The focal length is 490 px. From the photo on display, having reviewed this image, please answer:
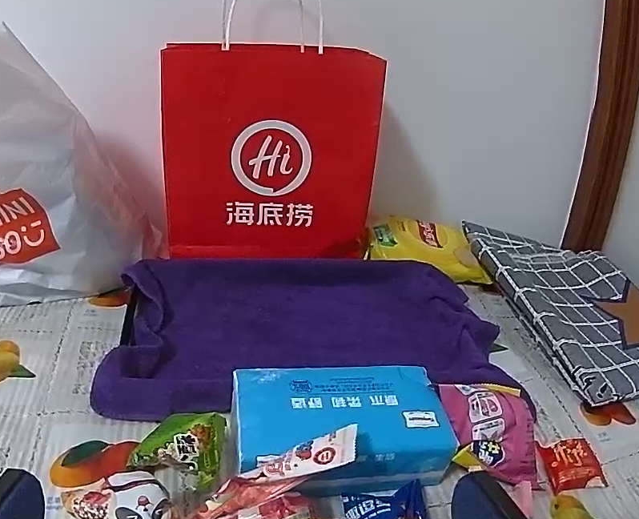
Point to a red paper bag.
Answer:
(270, 153)

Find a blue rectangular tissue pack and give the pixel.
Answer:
(335, 419)

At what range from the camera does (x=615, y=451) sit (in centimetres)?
38.9

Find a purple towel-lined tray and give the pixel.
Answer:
(298, 329)

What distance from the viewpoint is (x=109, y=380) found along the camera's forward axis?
357mm

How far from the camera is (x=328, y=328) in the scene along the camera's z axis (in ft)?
1.663

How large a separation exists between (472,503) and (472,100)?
2.167 feet

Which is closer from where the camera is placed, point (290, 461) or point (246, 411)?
point (290, 461)

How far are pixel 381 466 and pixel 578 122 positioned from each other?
2.223 feet

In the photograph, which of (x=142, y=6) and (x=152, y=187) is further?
(x=152, y=187)

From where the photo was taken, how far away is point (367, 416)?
326mm

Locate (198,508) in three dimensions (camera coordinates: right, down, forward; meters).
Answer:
(-0.081, 0.171, 0.301)

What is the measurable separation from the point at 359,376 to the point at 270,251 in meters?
0.238

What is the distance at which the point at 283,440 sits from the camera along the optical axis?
0.301 m

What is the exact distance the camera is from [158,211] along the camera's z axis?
0.622m

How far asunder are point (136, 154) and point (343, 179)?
0.263 m

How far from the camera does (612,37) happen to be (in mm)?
637

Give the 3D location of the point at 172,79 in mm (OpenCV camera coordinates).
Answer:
(-138, -182, 449)

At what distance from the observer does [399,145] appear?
0.667 meters

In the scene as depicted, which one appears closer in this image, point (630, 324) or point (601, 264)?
point (630, 324)
